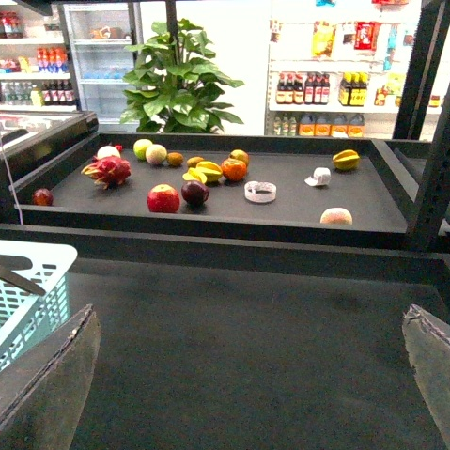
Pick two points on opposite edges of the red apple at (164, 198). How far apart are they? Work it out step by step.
Actual size ~ 9.2 cm
Opposite edges: (147, 198), (179, 198)
Size in the image = 179 - 147 = 32 px
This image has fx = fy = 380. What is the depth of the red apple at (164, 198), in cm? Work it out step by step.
Depth = focal length * actual size / size in the image = 380 * 9.2 / 32 = 109.2 cm
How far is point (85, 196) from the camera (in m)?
1.199
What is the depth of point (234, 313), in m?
0.731
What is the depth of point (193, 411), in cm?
55.7
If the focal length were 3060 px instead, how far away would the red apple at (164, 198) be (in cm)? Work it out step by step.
Depth = focal length * actual size / size in the image = 3060 * 9.2 / 32 = 879.7 cm
